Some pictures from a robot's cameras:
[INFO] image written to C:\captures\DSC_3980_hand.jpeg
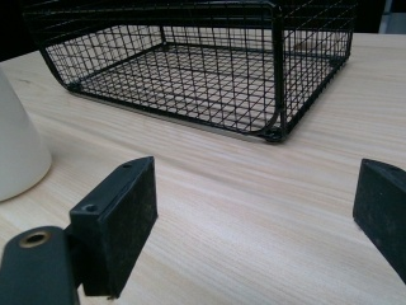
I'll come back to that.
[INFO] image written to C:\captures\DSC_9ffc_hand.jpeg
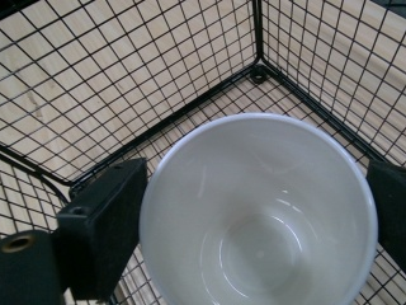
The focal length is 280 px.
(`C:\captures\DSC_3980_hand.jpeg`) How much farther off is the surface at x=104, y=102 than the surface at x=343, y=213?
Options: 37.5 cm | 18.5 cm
18.5 cm
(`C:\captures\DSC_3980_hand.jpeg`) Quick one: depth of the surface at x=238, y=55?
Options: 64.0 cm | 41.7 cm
41.7 cm
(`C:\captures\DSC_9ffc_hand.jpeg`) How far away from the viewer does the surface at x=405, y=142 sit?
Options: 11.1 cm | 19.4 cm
19.4 cm
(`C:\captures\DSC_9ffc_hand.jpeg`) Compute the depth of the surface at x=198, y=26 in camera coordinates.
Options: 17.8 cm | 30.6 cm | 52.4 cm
30.6 cm
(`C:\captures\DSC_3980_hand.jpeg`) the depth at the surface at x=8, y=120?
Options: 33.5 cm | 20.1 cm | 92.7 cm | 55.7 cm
20.1 cm
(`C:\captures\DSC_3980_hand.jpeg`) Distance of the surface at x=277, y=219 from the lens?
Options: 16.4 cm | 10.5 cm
16.4 cm
